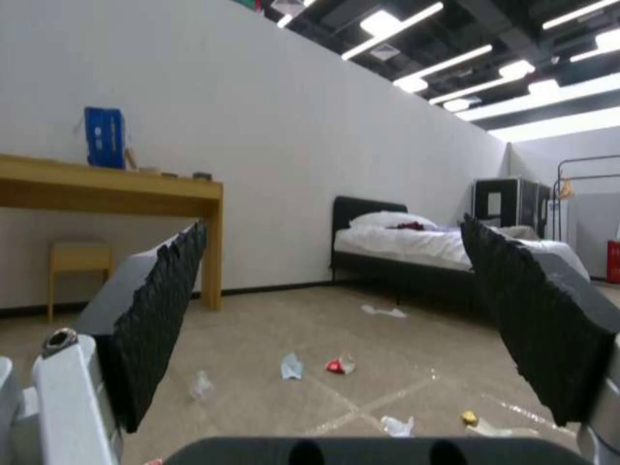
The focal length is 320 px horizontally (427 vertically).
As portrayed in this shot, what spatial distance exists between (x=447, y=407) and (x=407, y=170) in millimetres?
3660

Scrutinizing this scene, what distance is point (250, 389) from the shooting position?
1395 millimetres

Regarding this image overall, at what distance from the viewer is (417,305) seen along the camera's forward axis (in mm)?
3057

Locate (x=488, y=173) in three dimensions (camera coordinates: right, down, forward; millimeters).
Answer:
(3501, -871, 6205)

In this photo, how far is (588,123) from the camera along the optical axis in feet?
19.190

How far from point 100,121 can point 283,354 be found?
1640 millimetres

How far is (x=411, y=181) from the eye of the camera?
186.20 inches

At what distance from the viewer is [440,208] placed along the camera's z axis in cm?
521.4

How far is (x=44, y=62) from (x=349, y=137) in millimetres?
2927

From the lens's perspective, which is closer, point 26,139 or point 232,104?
point 26,139

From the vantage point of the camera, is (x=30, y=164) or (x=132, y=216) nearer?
(x=30, y=164)

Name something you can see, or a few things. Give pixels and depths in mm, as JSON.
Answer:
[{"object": "cup", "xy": [338, 366], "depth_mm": 1600}]

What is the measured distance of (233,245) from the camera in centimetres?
305.2

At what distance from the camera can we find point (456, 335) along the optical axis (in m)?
2.263

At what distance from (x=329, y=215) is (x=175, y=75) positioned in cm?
195.2

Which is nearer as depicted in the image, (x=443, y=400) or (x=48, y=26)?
(x=443, y=400)

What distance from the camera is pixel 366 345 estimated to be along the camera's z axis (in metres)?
1.976

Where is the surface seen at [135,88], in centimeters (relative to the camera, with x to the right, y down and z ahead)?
(-140.0, -85.9, 250.5)
